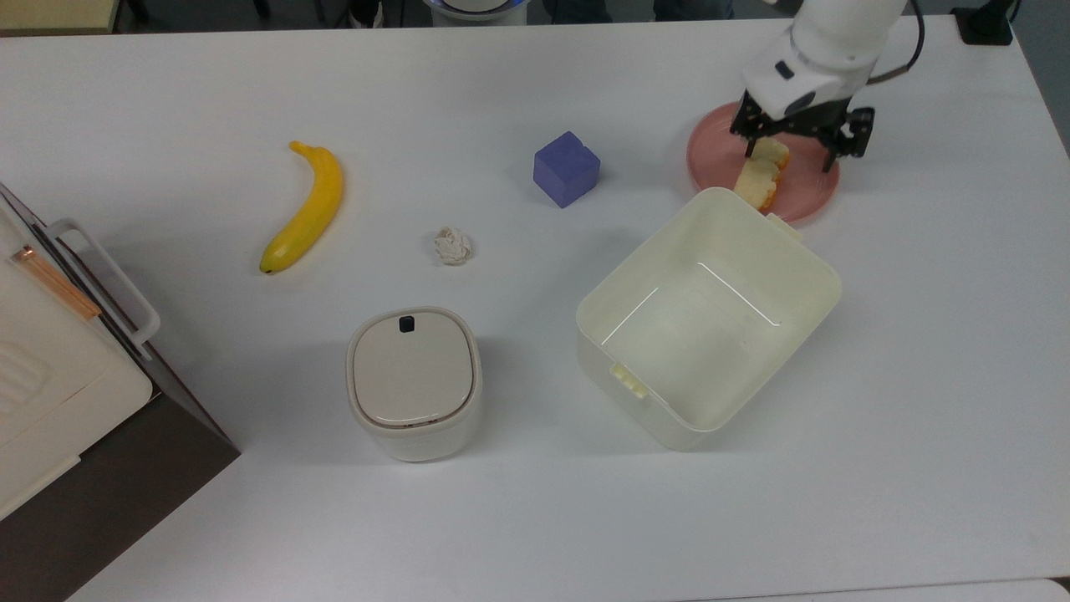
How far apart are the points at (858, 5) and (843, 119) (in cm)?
20.1
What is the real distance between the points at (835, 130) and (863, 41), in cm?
18.6
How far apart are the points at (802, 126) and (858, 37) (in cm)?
18.3
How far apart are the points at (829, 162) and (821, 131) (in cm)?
7.0
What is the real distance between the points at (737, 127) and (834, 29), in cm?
21.5
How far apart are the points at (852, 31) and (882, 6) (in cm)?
3.3
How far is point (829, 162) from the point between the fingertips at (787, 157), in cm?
5.2
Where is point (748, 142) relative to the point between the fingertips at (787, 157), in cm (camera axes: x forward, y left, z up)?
-1.6, 5.3, 1.5
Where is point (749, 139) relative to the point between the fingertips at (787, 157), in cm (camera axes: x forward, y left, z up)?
-2.1, 5.3, 1.8
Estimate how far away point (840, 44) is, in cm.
68.1
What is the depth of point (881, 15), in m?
0.64
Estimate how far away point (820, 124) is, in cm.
79.5
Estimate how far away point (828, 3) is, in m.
0.65
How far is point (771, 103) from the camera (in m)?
0.73
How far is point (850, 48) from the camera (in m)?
0.68
